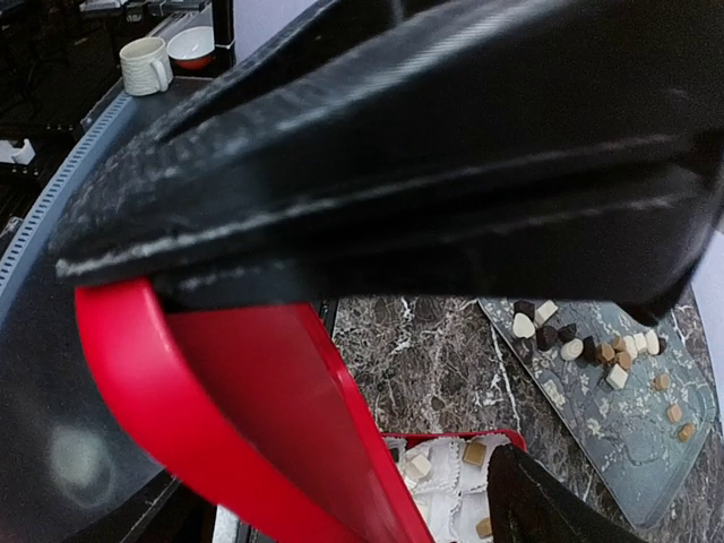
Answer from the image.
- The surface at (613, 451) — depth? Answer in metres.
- around 0.392 metres
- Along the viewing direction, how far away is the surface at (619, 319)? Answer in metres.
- around 0.501 metres
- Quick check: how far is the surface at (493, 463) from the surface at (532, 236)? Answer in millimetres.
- around 80 millimetres
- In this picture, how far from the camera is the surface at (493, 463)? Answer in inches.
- around 3.6 inches
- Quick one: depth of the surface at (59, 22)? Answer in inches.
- around 75.8 inches
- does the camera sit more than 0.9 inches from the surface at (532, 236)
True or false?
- true
